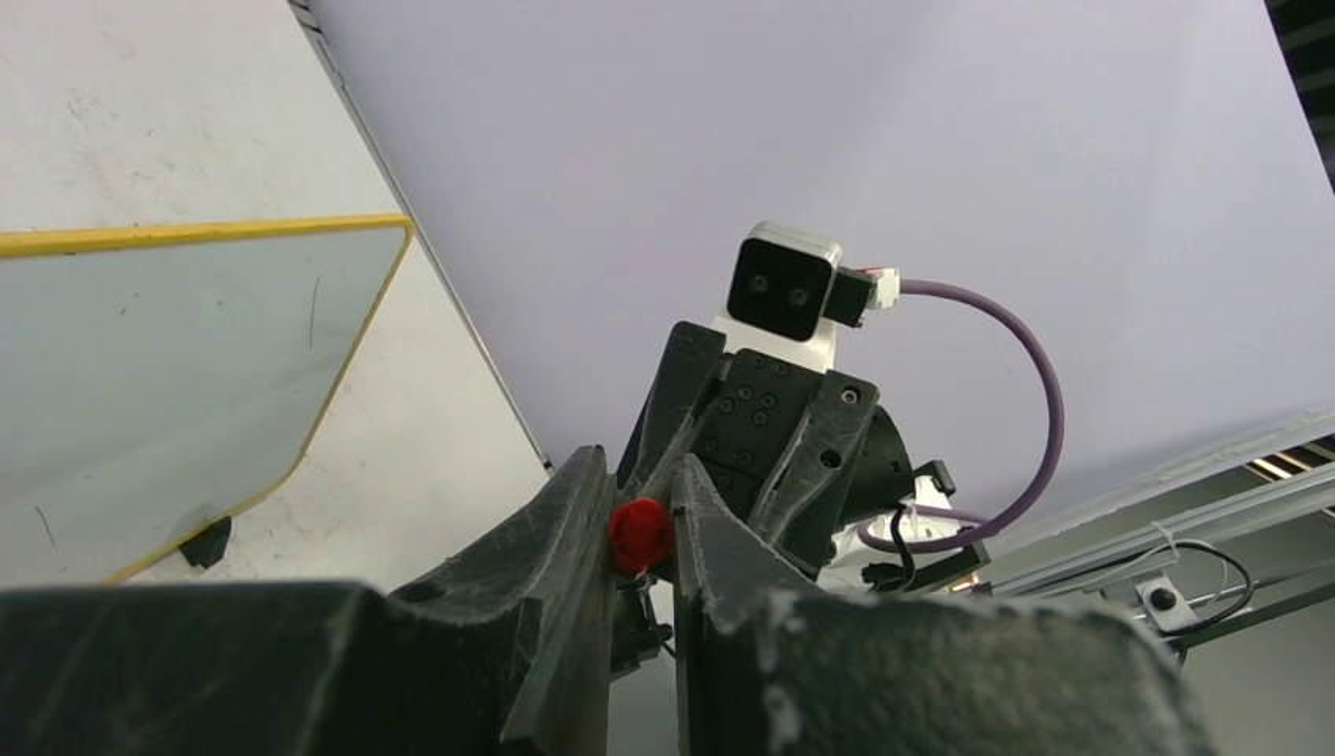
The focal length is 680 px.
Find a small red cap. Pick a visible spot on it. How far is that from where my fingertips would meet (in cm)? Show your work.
Where the fingertips would meet: pixel (640, 464), depth ≈ 14.9 cm
Small red cap: pixel (641, 526), depth ≈ 12.5 cm
Ahead = object depth − fingertip depth = 12.5 − 14.9 = -2.4 cm
Right of the fingertips ≈ 0.1 cm
Down from the fingertips ≈ 0.9 cm
Distance = √(ahead² + right² + down²) = √((-2.4)² + 0.1² + 0.9²) = 2.6 cm
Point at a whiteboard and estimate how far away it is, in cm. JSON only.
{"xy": [183, 331], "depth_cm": 27.0}
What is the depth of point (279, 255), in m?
0.297
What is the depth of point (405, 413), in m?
0.640
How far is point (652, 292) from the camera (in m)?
0.840
